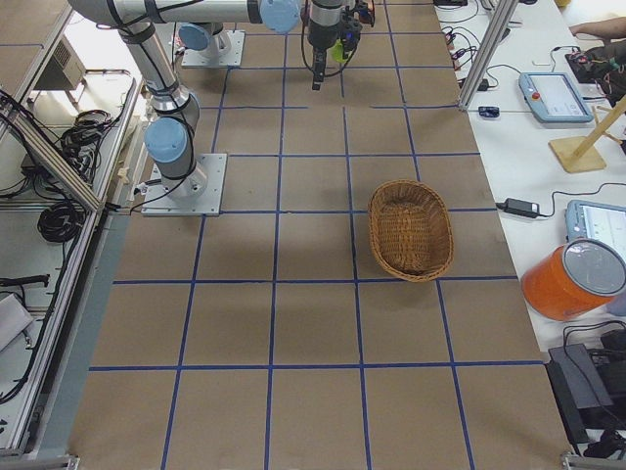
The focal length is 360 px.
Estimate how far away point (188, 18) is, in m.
0.711
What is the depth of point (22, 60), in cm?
151.9
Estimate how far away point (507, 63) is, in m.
1.677
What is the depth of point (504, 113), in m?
1.509
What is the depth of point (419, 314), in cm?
101.3
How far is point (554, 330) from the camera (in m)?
1.060
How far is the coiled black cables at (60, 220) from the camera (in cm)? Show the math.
Edges: (50, 240), (69, 200)
Actual size ≈ 22.4 cm
Size in pixels = √((69 - 50)² + (240 - 200)²) = 44 px
Distance = focal length · actual size / size in pixels = 360 · 22.4 / 44 = 183.3 cm
